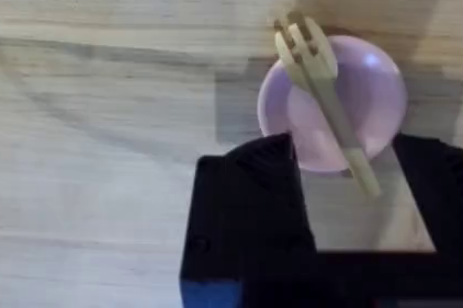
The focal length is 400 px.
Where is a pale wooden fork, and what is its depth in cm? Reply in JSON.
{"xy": [320, 83], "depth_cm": 20.2}
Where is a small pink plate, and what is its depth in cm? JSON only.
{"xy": [383, 94], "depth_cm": 21.3}
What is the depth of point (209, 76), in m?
0.22
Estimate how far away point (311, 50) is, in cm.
20.0
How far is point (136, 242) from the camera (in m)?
0.27
